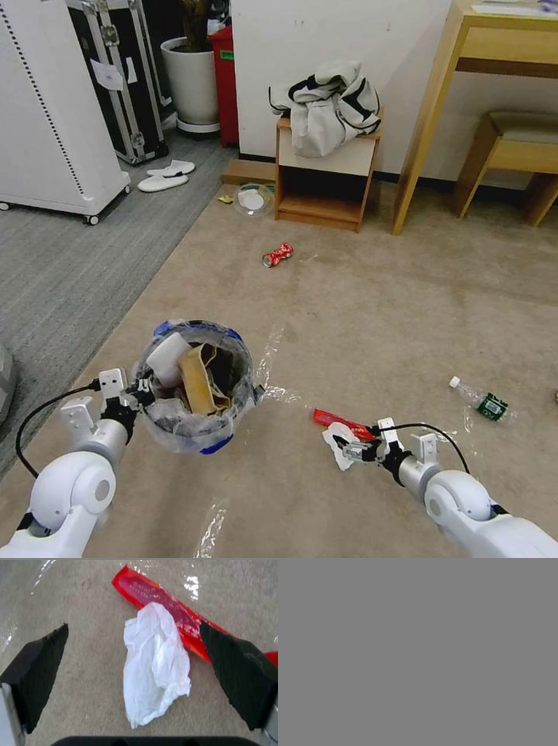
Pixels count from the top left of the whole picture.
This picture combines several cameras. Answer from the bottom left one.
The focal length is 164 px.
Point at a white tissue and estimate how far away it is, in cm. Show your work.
Position in the image: (155, 664)
Edges: (124, 665), (189, 663)
Size in the image = √((189 − 124)² + (665 − 663)²) = 65 px
Real size ≈ 7.7 cm
Distance from the camera = focal length × real size ÷ size in the image = 164 × 7.7 ÷ 65 = 19.4 cm
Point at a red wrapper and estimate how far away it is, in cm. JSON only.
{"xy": [175, 610], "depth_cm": 20.8}
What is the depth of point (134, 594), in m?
0.234
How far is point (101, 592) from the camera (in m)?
0.271
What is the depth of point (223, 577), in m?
0.218
